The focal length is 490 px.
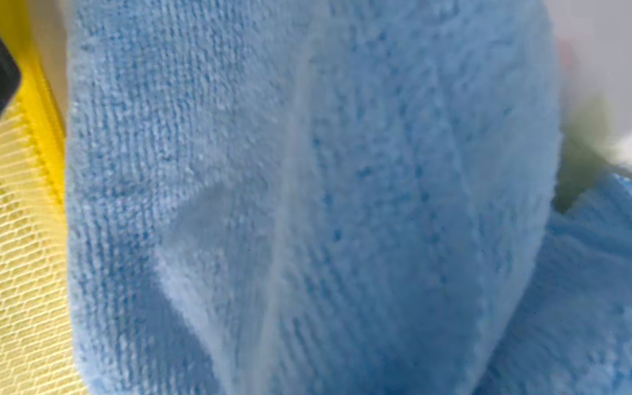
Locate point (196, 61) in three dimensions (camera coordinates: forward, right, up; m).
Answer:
(0.124, -0.031, 0.032)

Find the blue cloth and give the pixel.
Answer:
[309,118]

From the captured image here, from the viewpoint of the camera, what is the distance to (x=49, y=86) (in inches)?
5.72

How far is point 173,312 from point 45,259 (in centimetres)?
7.4

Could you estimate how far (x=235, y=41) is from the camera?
0.124 metres

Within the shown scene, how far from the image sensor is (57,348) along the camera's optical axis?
17.0cm

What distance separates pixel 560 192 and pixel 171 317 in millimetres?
112

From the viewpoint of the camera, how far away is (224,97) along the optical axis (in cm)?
12.2

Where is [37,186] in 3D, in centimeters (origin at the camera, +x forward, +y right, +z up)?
(15.3, -8.9, 0.3)

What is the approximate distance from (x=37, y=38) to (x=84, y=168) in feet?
0.159

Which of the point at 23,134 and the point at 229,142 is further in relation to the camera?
the point at 23,134

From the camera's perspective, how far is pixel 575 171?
0.143m

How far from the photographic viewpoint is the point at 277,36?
0.122 m

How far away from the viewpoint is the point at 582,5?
13.2 cm

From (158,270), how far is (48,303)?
73 mm

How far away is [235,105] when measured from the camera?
12.2 cm
